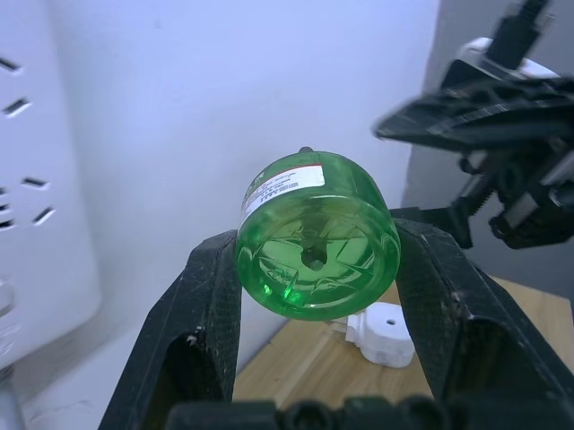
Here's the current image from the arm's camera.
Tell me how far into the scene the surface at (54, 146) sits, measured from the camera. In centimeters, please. Seen from the camera, the surface at (54, 146) lies at a depth of 13.4cm.
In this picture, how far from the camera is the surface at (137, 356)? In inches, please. The surface at (137, 356) sits 2.4in from the camera.
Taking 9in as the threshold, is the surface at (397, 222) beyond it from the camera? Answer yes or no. No.
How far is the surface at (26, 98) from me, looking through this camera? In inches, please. The distance between the lens and the surface at (26, 98) is 4.8in.
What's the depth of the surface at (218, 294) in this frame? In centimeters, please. The range from the camera to the surface at (218, 294) is 7.2cm.
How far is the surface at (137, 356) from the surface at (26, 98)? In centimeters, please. The real-world distance between the surface at (137, 356) and the surface at (26, 98) is approximately 11.1cm.
